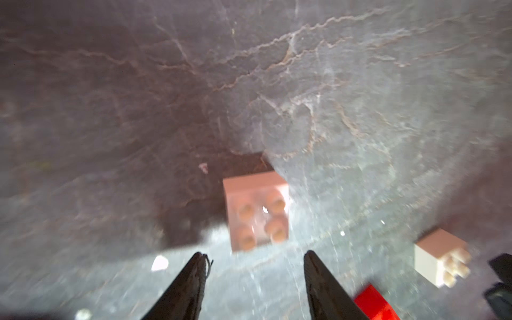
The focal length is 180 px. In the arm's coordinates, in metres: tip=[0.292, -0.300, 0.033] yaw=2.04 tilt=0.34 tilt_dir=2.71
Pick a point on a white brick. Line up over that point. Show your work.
White brick: pixel (256, 211)
Where the gripper would land: (245, 235)
Offset right in the picture ≈ 0.001 m
Offset up in the picture ≈ 0.028 m
Picture right, in the arm's axes = (cos(yaw), sin(yaw)) = (cos(2.04), sin(2.04)) = (-0.452, 0.892)
Picture up, in the arm's axes = (-sin(yaw), cos(yaw)) = (-0.892, -0.452)
Move = offset right × picture right + offset up × picture up = 0.001 × (-0.452, 0.892) + 0.028 × (-0.892, -0.452) = (-0.025, -0.012) m
Goal = tip + move = (0.292, -0.300) + (-0.025, -0.012) = (0.267, -0.312) m
Length of the move = √((-0.025)² + (-0.012)²) = 0.028 m
Lined up before the move (within 0.02 m)? 0.028 ≥ 0.02, so no
